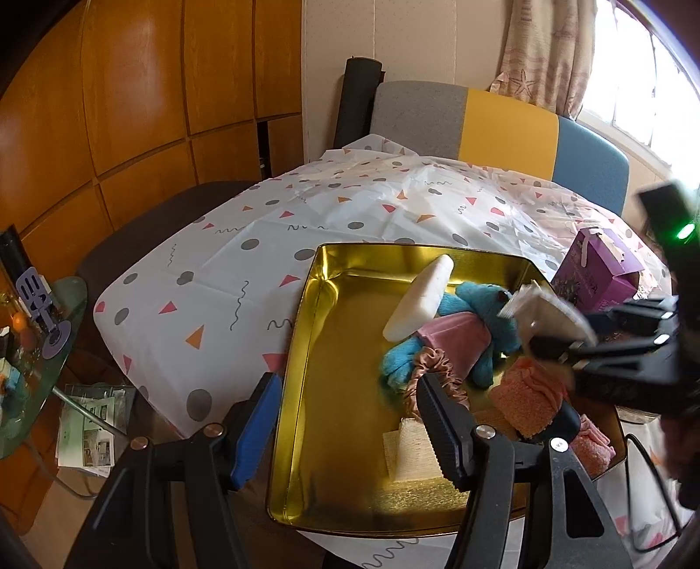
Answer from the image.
**From the camera, how far is point x=289, y=453, in centimeters? Return JSON.**
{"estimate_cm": 16.9}

**In this picture, how far from the camera is point x=160, y=223, in centimeters? Return JSON.**
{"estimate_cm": 52.2}

**I'd like the distance from the camera to point x=436, y=233. (Unit: centimeters) Return JSON.**
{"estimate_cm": 41.2}

**how far away is point x=560, y=384 from the camera in this shot
(Unit: centimeters) Return JSON.**
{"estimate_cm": 13.6}

**What's the camera depth reading for point x=408, y=192, in centimeters? Return JSON.**
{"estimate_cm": 52.7}

